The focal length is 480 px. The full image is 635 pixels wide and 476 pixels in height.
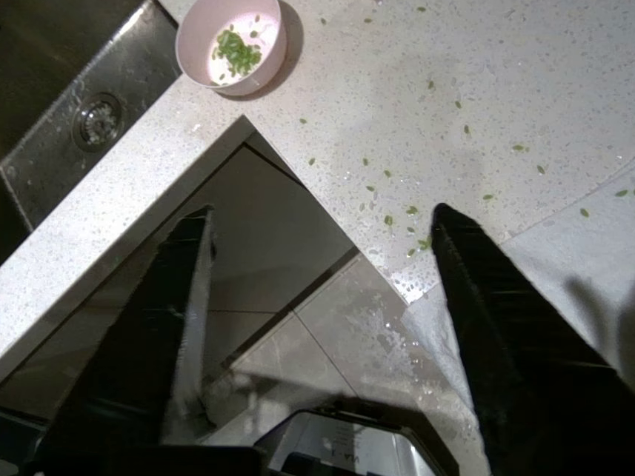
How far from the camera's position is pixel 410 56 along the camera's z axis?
1.479 feet

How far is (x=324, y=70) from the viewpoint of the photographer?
1.572 ft

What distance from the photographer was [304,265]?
106.2cm

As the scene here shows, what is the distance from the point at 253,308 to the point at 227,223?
0.442 metres

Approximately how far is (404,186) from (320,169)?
0.084 metres

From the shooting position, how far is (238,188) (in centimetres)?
62.9

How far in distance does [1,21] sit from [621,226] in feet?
2.902

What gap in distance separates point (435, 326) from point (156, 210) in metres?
0.329

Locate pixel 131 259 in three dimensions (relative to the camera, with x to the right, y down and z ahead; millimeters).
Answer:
(-231, 27, 570)

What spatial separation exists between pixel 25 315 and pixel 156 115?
11.52 inches

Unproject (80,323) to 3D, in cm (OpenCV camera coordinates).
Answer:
(-32.1, 11.6, 61.7)

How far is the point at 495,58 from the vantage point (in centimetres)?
42.5

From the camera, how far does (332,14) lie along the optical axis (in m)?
0.486

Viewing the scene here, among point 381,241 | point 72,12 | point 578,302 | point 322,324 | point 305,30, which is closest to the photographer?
point 578,302

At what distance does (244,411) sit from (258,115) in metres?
1.087

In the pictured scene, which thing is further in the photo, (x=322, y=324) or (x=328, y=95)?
(x=322, y=324)

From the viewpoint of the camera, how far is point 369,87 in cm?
46.0

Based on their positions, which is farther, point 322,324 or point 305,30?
point 322,324

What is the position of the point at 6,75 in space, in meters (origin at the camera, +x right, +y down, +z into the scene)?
(-0.545, -0.284, 0.792)

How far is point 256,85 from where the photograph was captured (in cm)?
48.7

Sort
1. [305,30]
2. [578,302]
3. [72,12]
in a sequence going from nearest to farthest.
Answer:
[578,302]
[305,30]
[72,12]

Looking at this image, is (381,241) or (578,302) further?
(381,241)

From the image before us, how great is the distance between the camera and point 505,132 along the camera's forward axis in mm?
411
